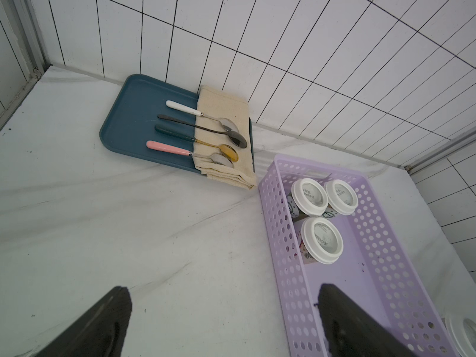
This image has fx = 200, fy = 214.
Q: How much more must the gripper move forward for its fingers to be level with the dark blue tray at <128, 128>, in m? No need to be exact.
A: 0.33 meters.
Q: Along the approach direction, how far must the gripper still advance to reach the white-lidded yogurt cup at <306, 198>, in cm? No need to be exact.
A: 24 centimeters.
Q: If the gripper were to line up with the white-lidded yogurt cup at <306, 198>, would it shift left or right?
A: Right.
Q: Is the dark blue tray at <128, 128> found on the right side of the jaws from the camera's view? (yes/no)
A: No.
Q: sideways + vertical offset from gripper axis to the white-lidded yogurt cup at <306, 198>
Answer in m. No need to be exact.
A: 0.16 meters right, 0.10 meters down.
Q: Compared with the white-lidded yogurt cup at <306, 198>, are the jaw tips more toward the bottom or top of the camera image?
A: Bottom.
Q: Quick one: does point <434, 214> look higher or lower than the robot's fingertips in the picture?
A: Higher.
